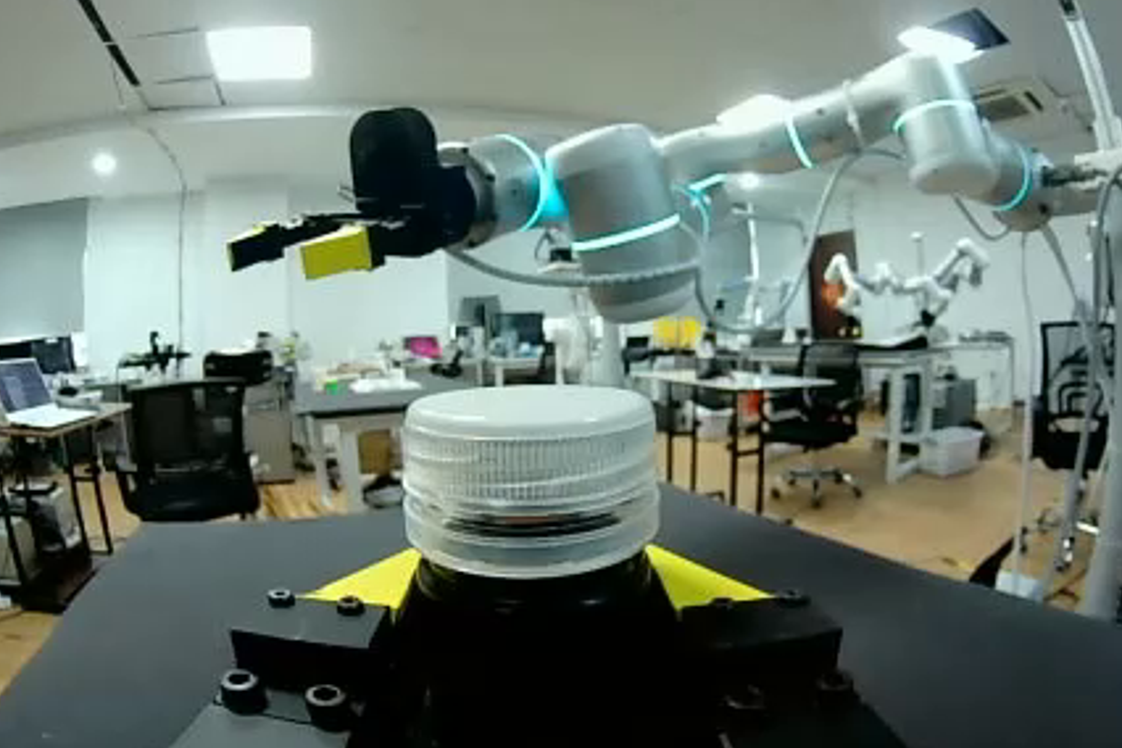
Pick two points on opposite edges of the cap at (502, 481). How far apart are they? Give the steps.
Physical size ~ 4.3 cm
Endpoints: (404, 481), (654, 481)
Apparent size = 654 - 404 = 250 px
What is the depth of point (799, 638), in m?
0.067
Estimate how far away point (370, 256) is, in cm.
31.5
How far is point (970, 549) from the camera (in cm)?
177.6
